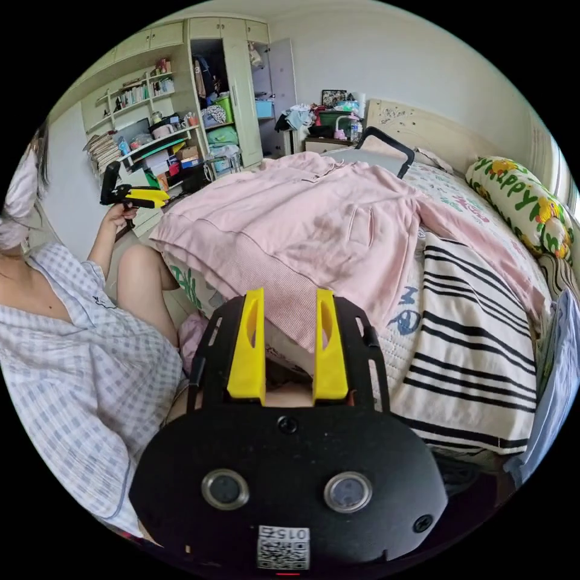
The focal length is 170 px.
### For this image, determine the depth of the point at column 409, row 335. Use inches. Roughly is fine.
Around 8in

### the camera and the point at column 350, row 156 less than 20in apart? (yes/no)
No

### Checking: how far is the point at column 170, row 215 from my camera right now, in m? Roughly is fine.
Around 0.36m

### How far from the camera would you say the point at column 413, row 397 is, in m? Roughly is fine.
Around 0.16m

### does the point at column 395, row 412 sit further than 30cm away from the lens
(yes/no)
No

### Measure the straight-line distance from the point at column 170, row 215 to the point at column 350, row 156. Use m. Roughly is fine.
Around 1.08m

